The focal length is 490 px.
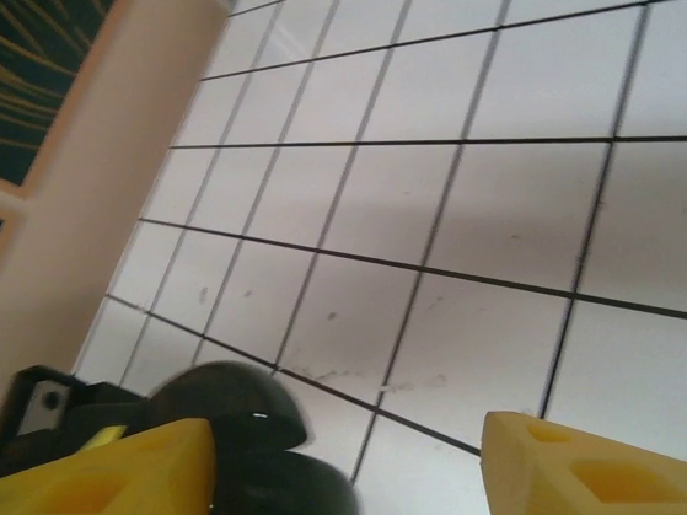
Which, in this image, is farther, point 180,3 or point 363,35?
point 180,3

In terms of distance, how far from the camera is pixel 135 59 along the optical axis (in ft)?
2.108

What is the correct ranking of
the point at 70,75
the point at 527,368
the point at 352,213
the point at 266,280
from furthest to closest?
the point at 70,75, the point at 266,280, the point at 352,213, the point at 527,368

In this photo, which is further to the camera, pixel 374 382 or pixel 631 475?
pixel 374 382

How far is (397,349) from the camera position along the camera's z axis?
32.7 centimetres

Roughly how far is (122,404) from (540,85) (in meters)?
0.326

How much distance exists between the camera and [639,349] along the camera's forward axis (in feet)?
0.813

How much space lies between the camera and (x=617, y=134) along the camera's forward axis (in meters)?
0.294

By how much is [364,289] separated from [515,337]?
0.116 m

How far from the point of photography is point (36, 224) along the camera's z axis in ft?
1.889

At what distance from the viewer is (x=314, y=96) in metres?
0.480

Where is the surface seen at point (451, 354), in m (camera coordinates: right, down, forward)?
(0.068, 0.061, 0.304)

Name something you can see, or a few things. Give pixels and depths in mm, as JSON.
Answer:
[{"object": "case", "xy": [275, 498], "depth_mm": 89}]

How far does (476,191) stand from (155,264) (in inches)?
14.39

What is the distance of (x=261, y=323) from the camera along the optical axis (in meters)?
0.410

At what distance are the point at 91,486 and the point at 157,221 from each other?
538 millimetres

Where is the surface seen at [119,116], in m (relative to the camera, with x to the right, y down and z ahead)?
(-0.295, -0.186, 0.634)

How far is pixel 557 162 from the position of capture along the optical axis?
1.017 ft
